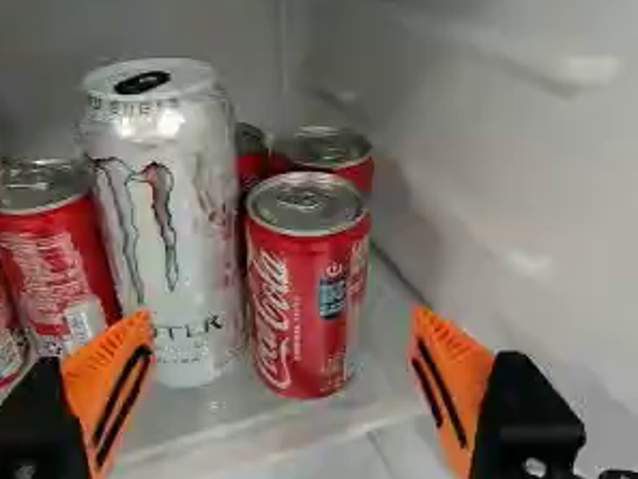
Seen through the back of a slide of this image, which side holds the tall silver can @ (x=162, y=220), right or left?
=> Right
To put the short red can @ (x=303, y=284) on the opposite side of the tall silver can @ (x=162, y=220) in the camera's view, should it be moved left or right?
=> Left
